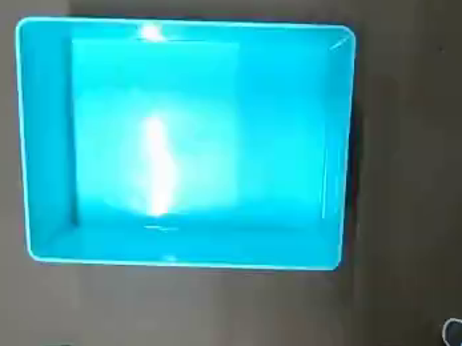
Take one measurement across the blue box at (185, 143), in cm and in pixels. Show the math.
Real size ≈ 32.7 cm
Endpoints: (20, 138), (350, 148)
Size in the image = sqrt((350 - 20)^2 + (148 - 138)^2) = 330 px
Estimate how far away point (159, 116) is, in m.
0.600
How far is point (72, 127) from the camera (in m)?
0.602
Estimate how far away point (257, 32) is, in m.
0.519
